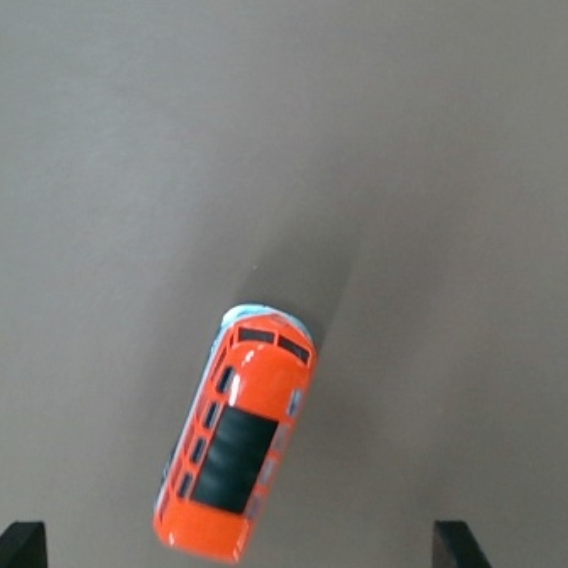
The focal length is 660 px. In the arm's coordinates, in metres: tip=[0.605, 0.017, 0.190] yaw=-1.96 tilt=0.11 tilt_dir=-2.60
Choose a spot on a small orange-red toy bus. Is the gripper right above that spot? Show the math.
Small orange-red toy bus: at (261, 367)
Going straight down, the gripper lands at: (233, 374)
Offset right in the picture: about 0.013 m
Offset up in the picture: about 0.003 m
Picture right, in the arm's axes = (cos(yaw), sin(yaw)) = (cos(-1.96), sin(-1.96)) = (-0.379, -0.925)
Picture up, in the arm's axes = (-sin(yaw), cos(yaw)) = (0.925, -0.379)
Move = offset right * picture right + offset up * picture up = 0.013 * (-0.379, -0.925) + 0.003 * (0.925, -0.379) = (-0.002, -0.013) m
New position = tip + move = (0.605, 0.017) + (-0.002, -0.013) = (0.603, 0.004) m
Length of the move = sqrt((-0.002)^2 + (-0.013)^2) = 0.013 m
Lined up (within 0.02 m)? 0.013 < 0.02, so yes
